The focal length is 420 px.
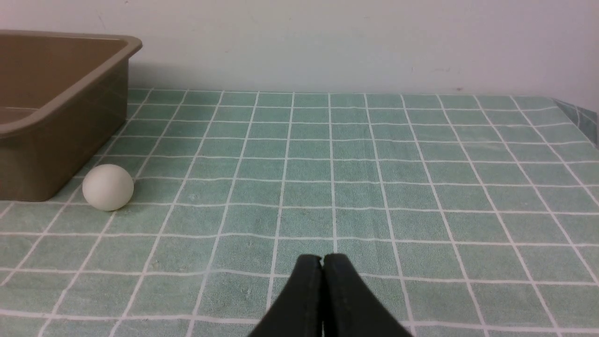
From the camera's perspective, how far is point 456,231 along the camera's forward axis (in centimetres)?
35.8

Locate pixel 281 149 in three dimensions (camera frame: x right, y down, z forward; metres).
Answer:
(-0.029, -0.030, 0.465)

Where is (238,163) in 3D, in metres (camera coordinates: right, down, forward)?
(-0.073, -0.014, 0.442)

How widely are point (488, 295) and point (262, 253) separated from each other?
0.17m

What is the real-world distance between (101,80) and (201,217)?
0.16m

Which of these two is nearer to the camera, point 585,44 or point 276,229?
point 276,229

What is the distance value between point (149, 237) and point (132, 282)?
0.154 ft

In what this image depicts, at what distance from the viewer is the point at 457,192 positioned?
1.319 feet

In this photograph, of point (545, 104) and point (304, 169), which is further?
point (545, 104)

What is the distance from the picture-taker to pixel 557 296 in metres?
0.30

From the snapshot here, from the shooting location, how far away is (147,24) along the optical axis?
0.55 meters

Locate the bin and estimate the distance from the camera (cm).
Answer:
(60, 135), 37.7 cm

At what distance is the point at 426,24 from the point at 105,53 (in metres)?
0.39

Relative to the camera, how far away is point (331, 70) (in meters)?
0.58

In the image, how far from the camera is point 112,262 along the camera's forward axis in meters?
0.33

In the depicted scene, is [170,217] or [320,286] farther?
[170,217]

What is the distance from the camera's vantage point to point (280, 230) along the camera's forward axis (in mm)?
359

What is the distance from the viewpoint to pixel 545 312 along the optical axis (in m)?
0.29
